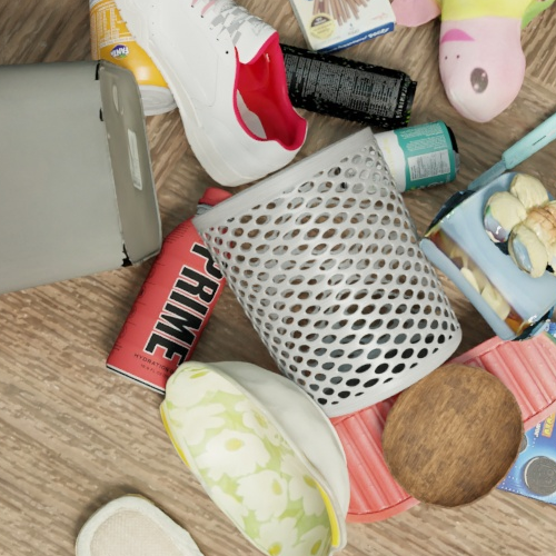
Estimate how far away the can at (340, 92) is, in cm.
89.9
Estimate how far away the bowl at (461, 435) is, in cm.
80.2
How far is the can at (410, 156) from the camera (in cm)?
88.8
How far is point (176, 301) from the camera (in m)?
0.83
